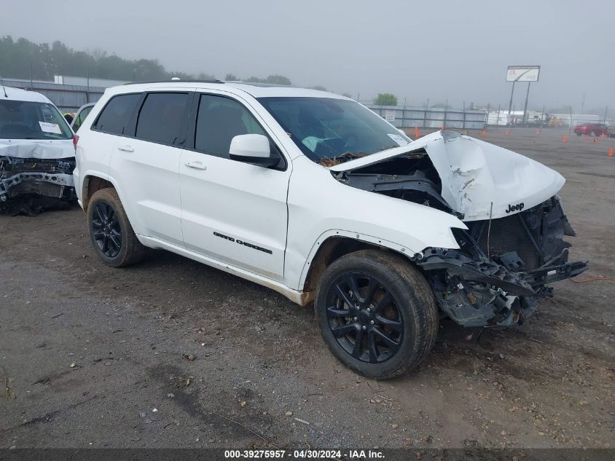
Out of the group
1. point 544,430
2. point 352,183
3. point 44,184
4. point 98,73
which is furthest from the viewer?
point 98,73

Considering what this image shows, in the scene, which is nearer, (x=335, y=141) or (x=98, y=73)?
(x=335, y=141)

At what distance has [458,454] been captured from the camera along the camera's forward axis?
9.08 feet

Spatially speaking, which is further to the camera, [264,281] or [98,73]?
[98,73]

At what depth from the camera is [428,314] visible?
123 inches

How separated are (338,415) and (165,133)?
2.99 metres

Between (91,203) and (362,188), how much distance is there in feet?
11.1

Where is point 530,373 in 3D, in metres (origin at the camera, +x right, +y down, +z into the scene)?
(1.56, 1.00, 3.55)

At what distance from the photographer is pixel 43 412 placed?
3070 mm

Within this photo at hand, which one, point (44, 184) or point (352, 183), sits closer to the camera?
point (352, 183)

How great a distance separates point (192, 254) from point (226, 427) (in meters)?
1.95

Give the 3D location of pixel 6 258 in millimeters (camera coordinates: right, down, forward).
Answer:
(-3471, 320, 5862)

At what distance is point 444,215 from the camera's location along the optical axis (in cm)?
319

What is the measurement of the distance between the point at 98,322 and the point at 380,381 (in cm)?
241

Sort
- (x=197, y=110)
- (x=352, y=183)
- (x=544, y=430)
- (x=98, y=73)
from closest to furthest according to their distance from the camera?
(x=544, y=430)
(x=352, y=183)
(x=197, y=110)
(x=98, y=73)

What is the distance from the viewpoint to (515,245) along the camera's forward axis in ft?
12.2

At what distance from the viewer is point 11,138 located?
786 cm

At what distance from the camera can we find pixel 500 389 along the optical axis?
3.36 meters

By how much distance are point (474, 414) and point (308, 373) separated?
1115 mm

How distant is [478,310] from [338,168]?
1.33 m

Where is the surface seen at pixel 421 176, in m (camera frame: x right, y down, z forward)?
(0.78, -0.37, 3.47)

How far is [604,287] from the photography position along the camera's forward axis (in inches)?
204

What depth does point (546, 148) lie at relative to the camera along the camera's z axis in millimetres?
25241
